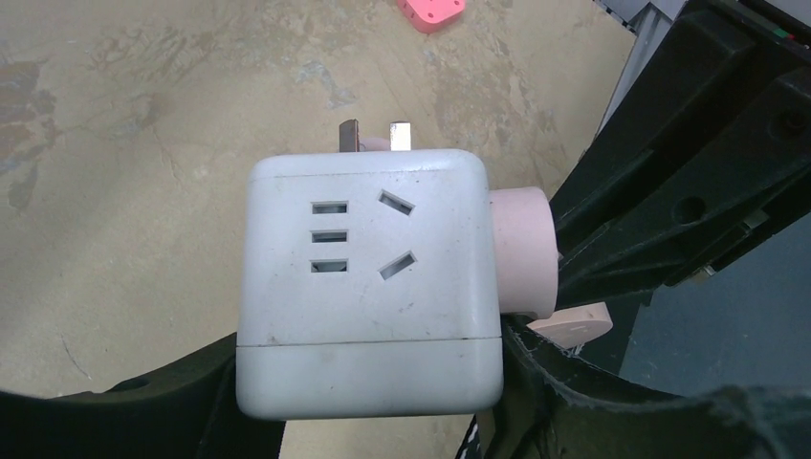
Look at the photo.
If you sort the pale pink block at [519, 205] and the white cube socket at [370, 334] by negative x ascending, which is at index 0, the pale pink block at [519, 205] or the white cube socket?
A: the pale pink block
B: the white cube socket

A

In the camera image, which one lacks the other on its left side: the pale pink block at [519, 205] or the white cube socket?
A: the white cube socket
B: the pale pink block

A

